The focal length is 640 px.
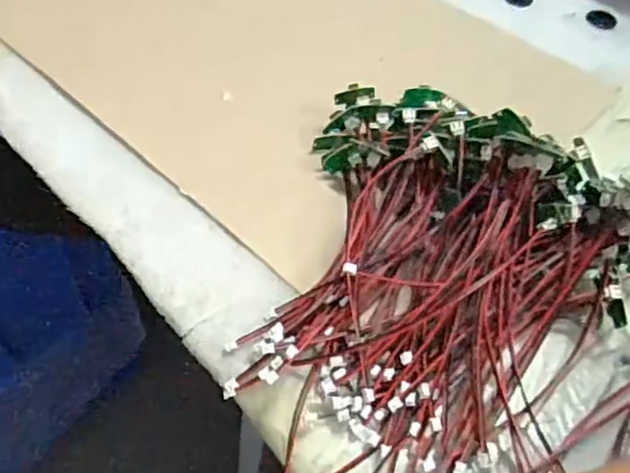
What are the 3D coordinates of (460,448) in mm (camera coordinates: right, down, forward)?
(77, 114, 351)

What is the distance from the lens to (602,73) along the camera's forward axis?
22.24 inches

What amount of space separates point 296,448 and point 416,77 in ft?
1.197

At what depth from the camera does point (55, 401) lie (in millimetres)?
968

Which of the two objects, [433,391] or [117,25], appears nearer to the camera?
[433,391]

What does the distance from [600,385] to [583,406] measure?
21 mm

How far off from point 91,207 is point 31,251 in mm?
530

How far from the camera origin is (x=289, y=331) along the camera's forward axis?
1.250 feet

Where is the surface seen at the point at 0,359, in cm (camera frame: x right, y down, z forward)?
(-45.8, 17.8, 88.6)

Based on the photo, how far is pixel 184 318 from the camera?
1.281 ft

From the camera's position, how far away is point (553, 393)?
392 millimetres

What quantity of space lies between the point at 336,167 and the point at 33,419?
74.9 centimetres

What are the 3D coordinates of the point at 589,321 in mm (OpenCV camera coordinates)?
(167, 52, 407)

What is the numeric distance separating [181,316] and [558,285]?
228 millimetres

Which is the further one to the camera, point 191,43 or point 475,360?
point 191,43

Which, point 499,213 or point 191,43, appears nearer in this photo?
point 499,213

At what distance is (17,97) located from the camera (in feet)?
1.549

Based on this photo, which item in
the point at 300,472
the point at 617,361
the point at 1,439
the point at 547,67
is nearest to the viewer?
the point at 300,472

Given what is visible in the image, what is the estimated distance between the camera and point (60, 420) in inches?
38.61

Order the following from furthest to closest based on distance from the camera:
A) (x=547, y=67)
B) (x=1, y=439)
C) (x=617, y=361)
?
(x=1, y=439)
(x=547, y=67)
(x=617, y=361)

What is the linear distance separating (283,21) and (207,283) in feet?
1.017

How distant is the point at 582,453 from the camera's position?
14.51 inches

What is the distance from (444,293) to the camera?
37.9 cm
